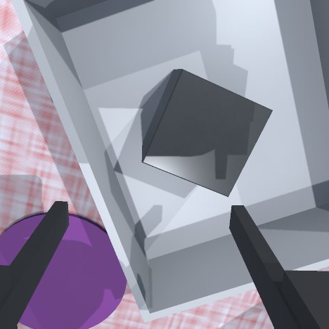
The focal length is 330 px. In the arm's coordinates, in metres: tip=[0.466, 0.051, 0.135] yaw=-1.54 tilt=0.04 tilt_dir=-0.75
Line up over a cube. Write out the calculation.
Cube: at (202, 132)
Spot straight below the gripper: (147, 164)
Error right in the image ≈ 0.026 m
Error up in the image ≈ 0.031 m
Image right, in the arm's axes = (cos(yaw), sin(yaw)) = (cos(-1.54), sin(-1.54)) = (0.031, -1.000)
Image up, in the arm's axes = (-sin(yaw), cos(yaw)) = (1.000, 0.031)
Move = error right * image right + error up * image up = 0.026 * (0.031, -1.000) + 0.031 * (1.000, 0.031) = (0.032, -0.025) m
Goal = tip + move = (0.466, 0.051) + (0.032, -0.025) = (0.498, 0.026) m
Distance to move = sqrt(0.032^2 + (-0.025)^2) = 0.041 m
Lined up to begin with (within 0.02 m)? 0.041 >= 0.02, so no
